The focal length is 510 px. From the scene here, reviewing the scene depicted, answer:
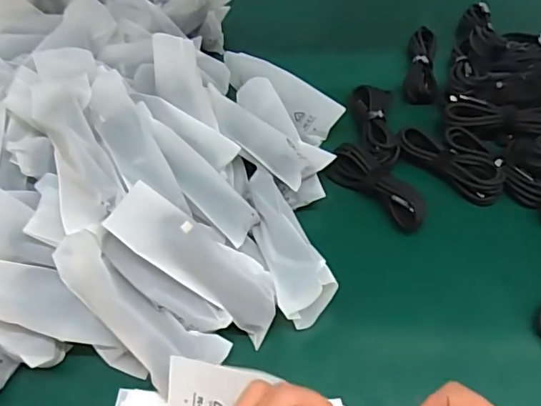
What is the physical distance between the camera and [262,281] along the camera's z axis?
1.314 ft

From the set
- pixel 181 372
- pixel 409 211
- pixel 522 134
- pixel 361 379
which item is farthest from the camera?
pixel 522 134

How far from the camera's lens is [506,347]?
1.263ft

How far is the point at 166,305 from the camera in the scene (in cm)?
38.5

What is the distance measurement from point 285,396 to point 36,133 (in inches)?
12.31

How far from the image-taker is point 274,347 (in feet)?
1.340

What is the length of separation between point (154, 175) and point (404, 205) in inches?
8.45

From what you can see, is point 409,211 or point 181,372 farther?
point 409,211

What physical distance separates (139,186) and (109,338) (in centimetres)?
11.9

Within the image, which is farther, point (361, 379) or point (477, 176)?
point (477, 176)

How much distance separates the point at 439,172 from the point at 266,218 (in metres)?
0.173

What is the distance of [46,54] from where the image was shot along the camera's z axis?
1.552ft

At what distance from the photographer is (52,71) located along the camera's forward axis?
1.521 feet

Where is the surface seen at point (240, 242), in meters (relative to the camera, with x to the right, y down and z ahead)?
(-0.025, 0.033, 0.421)

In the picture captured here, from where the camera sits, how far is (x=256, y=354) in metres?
0.399

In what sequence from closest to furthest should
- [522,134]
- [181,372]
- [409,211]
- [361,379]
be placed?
[181,372]
[361,379]
[409,211]
[522,134]

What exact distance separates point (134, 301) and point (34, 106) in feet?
0.616

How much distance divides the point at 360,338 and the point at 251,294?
0.099 metres

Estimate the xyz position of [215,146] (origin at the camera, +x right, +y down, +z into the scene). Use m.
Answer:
(-0.050, -0.052, 0.463)

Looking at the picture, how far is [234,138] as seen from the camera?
1.584 feet

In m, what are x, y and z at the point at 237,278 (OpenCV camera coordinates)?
(-0.025, 0.058, 0.394)

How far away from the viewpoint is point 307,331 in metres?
0.418

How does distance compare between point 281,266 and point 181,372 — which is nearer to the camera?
point 181,372
